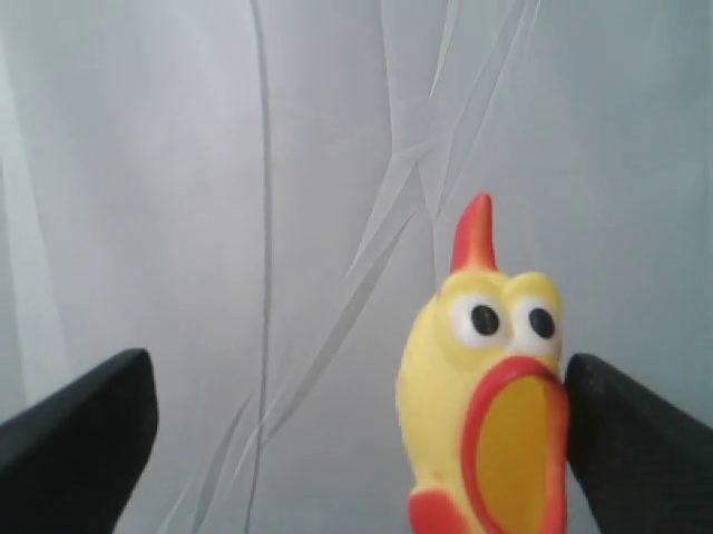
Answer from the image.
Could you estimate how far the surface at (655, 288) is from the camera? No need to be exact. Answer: about 468 millimeters
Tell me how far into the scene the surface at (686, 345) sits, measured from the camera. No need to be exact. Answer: about 482 millimeters
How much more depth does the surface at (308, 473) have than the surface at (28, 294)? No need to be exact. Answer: about 60 millimeters
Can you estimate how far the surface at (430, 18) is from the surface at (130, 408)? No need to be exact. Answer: about 361 millimeters
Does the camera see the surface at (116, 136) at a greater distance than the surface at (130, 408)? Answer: yes
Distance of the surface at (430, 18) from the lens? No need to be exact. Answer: about 396 millimeters
